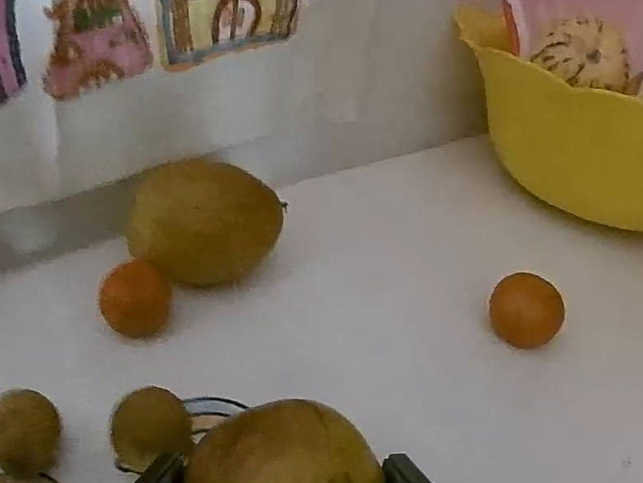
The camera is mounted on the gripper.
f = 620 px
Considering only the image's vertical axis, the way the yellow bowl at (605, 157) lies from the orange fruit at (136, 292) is up.
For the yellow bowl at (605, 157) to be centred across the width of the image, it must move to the left.
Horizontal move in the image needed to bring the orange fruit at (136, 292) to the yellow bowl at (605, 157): right.
